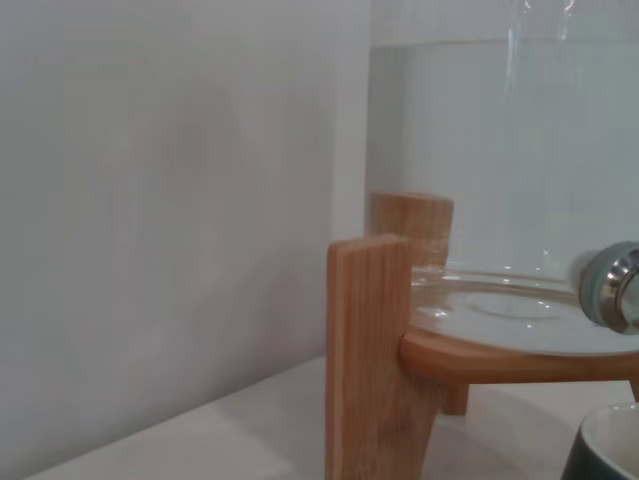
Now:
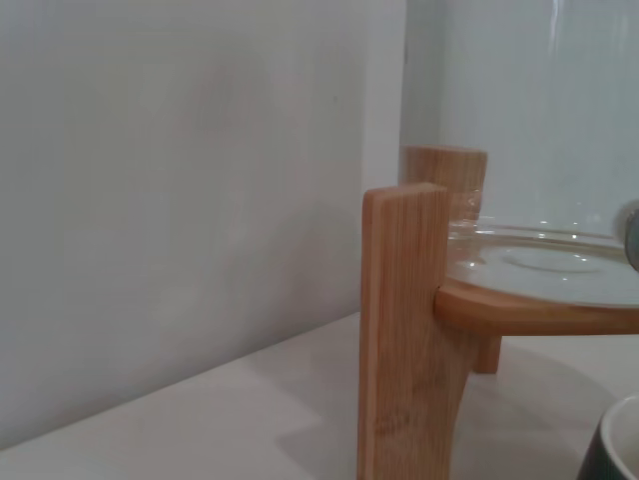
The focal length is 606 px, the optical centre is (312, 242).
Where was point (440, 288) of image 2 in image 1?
[404, 337]
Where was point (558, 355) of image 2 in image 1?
[526, 395]
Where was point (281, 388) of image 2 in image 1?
[250, 434]
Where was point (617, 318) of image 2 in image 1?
[575, 366]
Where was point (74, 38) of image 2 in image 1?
[43, 87]
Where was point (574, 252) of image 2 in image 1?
[538, 298]
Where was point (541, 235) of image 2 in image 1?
[506, 281]
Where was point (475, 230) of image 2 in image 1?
[442, 276]
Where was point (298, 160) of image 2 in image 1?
[268, 203]
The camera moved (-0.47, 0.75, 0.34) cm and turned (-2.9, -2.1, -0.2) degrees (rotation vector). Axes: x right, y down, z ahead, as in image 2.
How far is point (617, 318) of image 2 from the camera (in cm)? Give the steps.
In image 1: (575, 366)
Lens distortion: small
Without the rotation = (575, 366) rotated by (2.9, 2.1, 0.2) degrees = (599, 337)
Shift in y = 337 − 318 = 19 px
Pixels from centre = 337 − 242 = 95 px
Depth = (focal length × move down − pixels from centre × move ahead) ÷ shift = (606 × 0.75 − 95 × 0.34) ÷ 19 = (454.5 − 32.3) ÷ 19 = 422.2 ÷ 19 = 22.2 cm
